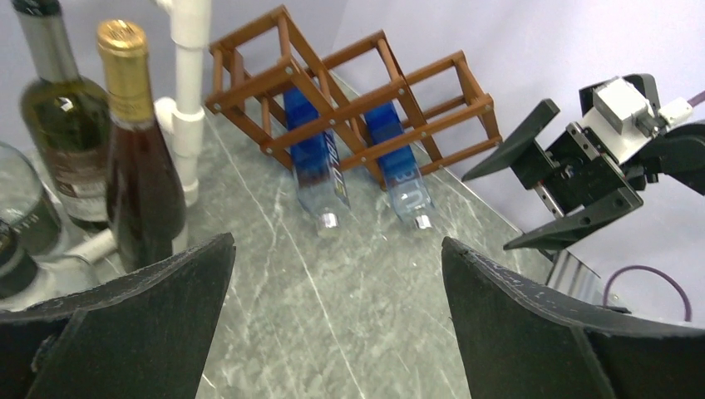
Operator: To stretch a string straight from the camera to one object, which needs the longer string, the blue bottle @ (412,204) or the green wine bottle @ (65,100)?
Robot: the blue bottle
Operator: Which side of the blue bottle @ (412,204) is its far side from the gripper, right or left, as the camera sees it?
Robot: right
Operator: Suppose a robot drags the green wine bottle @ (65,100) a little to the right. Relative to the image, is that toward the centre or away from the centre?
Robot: toward the centre
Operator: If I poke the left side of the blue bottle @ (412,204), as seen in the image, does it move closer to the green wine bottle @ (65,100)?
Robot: no
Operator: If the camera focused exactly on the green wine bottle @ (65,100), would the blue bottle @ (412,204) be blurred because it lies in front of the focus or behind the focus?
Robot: behind the focus
